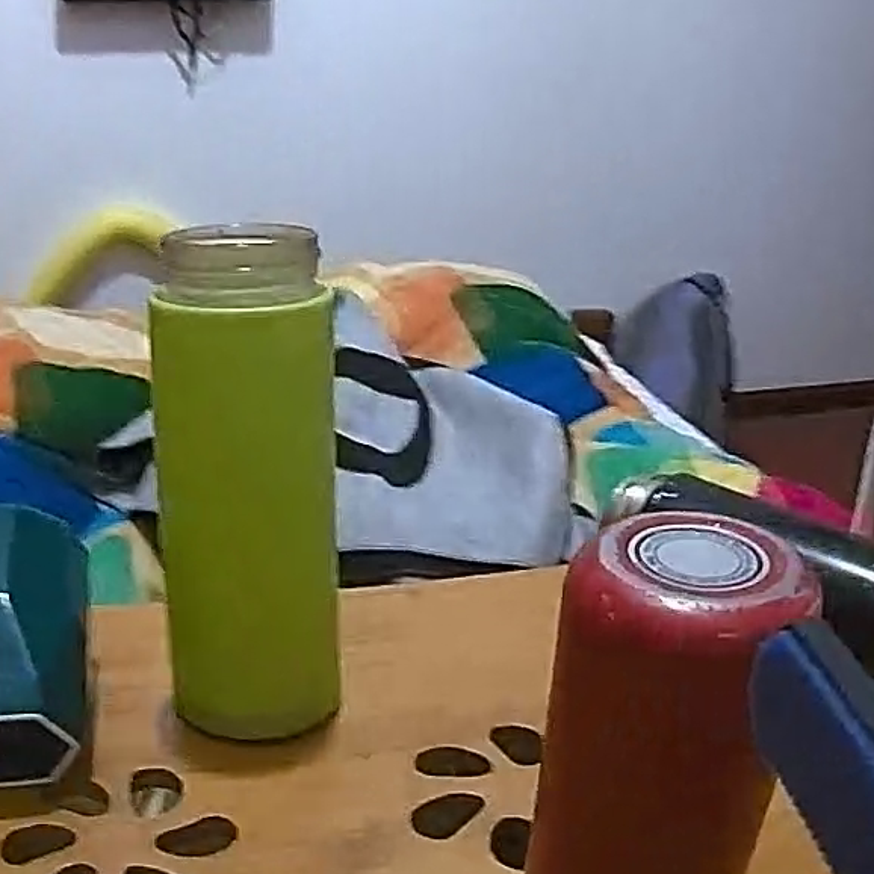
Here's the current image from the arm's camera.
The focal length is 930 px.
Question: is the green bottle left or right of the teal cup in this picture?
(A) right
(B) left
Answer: (A)

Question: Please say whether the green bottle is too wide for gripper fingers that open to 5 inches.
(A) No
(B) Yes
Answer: (A)

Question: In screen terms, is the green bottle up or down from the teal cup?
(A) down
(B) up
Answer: (B)

